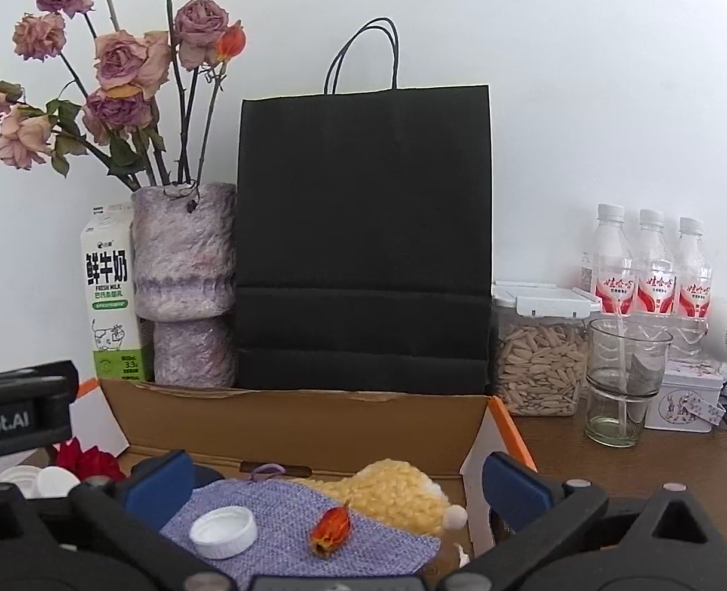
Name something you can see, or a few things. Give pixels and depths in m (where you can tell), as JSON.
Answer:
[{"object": "white bottle cap", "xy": [224, 532], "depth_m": 0.160}, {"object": "lilac woven cloth", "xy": [291, 521], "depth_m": 0.171}, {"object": "open cardboard box", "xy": [303, 420], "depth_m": 0.314}, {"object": "seed jar", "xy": [539, 360], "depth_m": 0.411}, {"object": "dried orange rosebud", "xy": [331, 530], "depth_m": 0.153}, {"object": "glass", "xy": [623, 384]}]

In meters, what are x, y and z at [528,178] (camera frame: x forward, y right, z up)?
(0.489, 0.194, 0.142)

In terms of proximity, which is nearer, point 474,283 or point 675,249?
point 474,283

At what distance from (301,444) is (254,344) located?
15.4cm

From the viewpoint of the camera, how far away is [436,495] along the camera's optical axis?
0.656ft

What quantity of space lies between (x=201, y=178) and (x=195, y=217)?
132 mm

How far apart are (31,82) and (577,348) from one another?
91.4 centimetres

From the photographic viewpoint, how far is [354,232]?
0.421 m

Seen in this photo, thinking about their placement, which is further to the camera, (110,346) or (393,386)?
(110,346)

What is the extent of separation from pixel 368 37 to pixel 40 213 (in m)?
0.576

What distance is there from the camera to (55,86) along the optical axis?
0.548m

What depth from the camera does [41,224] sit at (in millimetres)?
592

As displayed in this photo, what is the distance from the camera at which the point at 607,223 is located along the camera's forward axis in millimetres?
448

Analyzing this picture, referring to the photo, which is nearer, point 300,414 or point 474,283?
point 300,414

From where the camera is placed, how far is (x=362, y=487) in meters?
0.200

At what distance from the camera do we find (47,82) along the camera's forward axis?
0.549m

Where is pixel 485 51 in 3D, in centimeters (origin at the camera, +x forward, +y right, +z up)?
(46.9, 14.9, 30.0)

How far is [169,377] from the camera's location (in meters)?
0.469
